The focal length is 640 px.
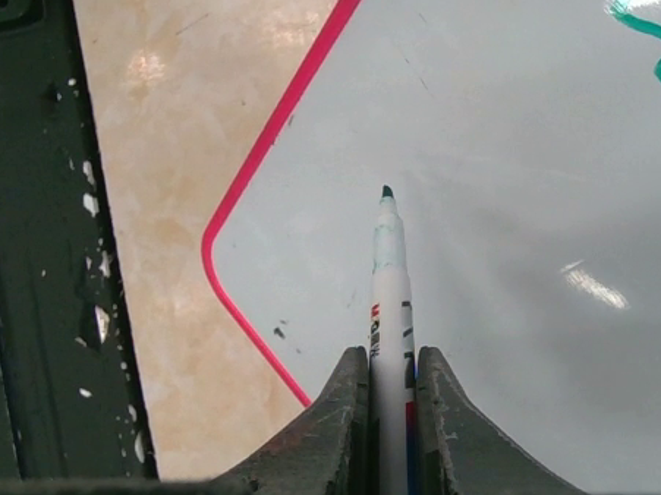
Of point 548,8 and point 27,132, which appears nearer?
point 548,8

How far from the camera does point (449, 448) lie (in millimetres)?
82

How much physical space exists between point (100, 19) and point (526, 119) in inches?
10.37

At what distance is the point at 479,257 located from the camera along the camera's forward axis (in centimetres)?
19.0

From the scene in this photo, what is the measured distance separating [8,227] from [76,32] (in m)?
0.107

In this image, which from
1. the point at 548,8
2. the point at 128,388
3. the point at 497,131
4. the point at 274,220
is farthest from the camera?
the point at 128,388

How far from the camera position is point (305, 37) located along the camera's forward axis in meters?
0.326

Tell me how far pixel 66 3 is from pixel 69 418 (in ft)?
0.699

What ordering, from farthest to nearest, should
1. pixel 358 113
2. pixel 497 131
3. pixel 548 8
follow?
pixel 358 113, pixel 497 131, pixel 548 8

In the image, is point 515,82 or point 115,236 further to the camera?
point 115,236

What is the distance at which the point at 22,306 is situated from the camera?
34.1 centimetres

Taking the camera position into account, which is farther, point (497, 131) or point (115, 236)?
point (115, 236)

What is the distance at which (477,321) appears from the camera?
20.1cm

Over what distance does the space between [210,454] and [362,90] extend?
20.8 cm

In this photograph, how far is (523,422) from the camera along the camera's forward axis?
8.01 inches

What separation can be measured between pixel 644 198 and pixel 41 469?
314mm

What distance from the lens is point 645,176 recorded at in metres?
0.145

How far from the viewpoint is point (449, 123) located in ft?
0.587

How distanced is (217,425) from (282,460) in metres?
0.255

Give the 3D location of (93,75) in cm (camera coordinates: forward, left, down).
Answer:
(34.6, 12.0, -8.8)

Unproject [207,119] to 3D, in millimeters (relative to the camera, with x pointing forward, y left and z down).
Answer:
(333, 60, -64)

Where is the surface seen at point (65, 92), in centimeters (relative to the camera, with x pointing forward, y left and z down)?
(34.7, 13.4, -7.9)

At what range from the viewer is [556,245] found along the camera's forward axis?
6.70 inches
